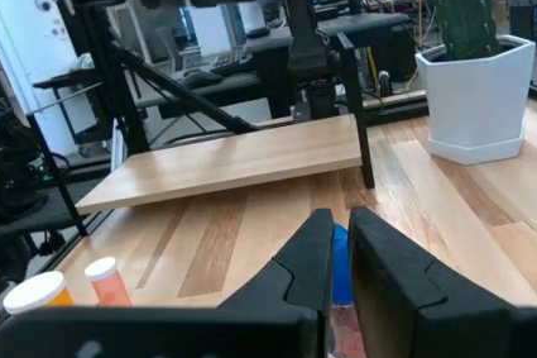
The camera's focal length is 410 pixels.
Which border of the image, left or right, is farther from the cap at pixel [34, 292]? right
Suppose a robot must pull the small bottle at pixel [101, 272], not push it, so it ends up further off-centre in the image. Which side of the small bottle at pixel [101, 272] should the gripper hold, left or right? left
